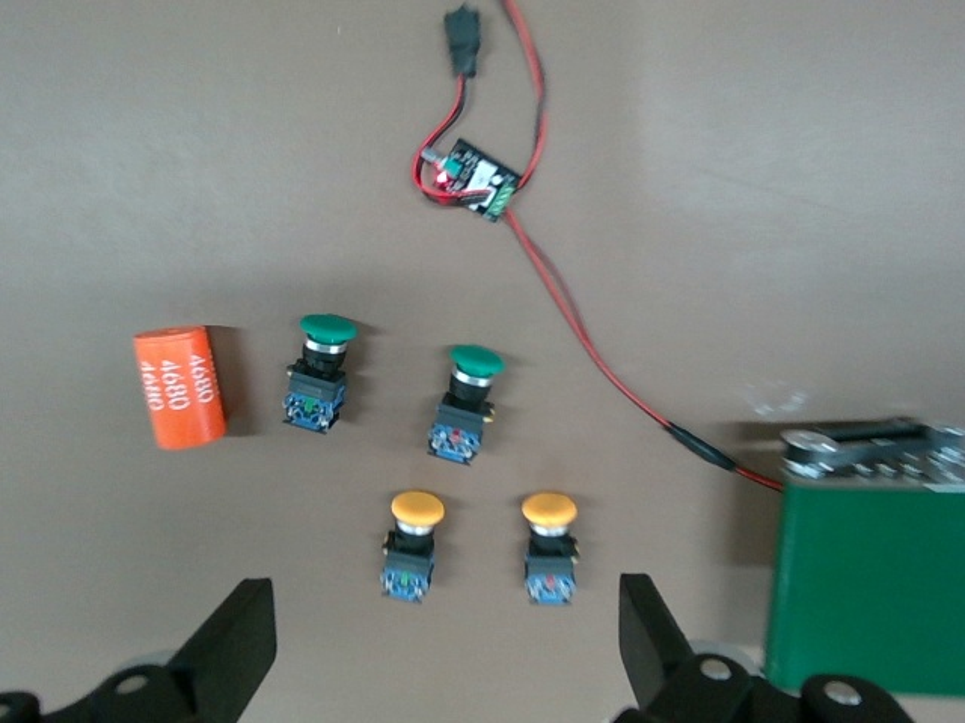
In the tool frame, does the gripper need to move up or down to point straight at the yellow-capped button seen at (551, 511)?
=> down
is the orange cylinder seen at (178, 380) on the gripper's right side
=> nope
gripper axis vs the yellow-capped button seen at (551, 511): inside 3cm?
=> nope
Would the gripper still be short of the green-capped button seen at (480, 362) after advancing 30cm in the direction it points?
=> nope
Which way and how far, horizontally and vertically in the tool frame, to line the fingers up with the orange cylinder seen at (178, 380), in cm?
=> 20.1cm left, 3.3cm up
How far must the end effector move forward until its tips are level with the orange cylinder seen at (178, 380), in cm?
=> ~23.7cm
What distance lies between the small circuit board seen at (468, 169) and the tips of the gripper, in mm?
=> ~290mm
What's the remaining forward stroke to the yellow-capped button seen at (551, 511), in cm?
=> ~25.2cm
